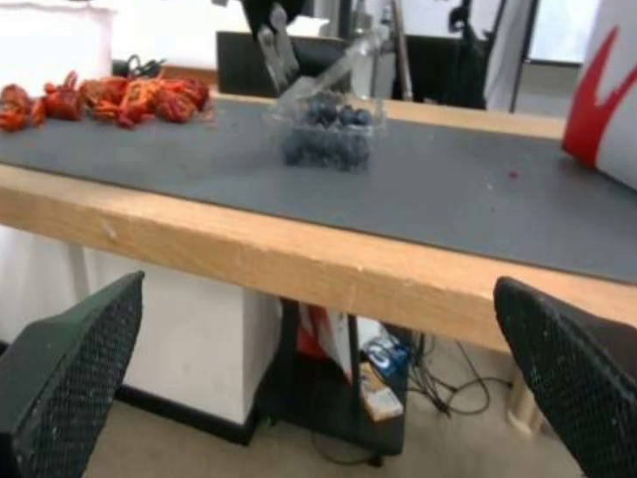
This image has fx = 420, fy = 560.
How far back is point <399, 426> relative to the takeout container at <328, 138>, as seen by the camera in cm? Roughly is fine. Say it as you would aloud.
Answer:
Eighty-three centimetres.
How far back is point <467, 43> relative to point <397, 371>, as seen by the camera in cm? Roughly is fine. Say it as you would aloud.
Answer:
Thirty-five centimetres.
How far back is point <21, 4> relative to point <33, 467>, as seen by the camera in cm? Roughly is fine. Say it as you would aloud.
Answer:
Forty-two centimetres.
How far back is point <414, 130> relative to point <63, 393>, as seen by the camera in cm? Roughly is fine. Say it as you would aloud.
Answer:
Fifty centimetres.
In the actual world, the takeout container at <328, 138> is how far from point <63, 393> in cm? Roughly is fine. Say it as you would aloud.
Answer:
Thirty-two centimetres.
